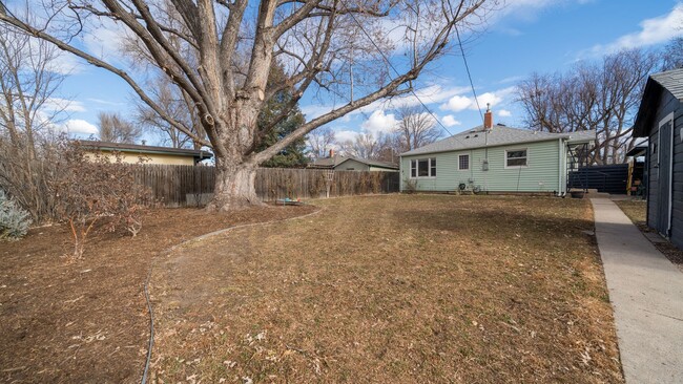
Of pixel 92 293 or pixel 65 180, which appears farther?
pixel 65 180

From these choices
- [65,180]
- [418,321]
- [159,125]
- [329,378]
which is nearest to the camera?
[329,378]

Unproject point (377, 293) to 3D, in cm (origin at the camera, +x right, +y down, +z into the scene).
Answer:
(35, 99, 260)

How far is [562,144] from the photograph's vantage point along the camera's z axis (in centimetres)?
1189

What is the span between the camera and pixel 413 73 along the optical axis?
795 centimetres

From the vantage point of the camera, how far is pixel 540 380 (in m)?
1.52

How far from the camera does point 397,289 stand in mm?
2686

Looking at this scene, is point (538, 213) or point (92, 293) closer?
point (92, 293)

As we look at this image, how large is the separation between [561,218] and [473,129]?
38.4 feet

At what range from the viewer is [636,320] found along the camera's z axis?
212 cm

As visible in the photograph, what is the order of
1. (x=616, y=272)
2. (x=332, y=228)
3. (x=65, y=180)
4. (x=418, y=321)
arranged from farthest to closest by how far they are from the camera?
1. (x=332, y=228)
2. (x=65, y=180)
3. (x=616, y=272)
4. (x=418, y=321)

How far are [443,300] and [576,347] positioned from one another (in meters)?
0.91

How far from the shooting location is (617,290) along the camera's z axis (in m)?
2.69

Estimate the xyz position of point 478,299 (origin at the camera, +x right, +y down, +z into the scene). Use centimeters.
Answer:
(126, 99, 246)

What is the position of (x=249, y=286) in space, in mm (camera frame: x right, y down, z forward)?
(-962, 995, 2797)

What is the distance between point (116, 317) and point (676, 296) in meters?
5.04

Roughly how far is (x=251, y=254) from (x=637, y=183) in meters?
17.7

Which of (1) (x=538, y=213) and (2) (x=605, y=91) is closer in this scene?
(1) (x=538, y=213)

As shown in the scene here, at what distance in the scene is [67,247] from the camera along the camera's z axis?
167 inches

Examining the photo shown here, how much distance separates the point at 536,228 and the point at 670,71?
3.30 meters

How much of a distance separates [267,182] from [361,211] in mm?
5822

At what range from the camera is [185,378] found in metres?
1.58

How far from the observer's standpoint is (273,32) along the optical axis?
7828mm
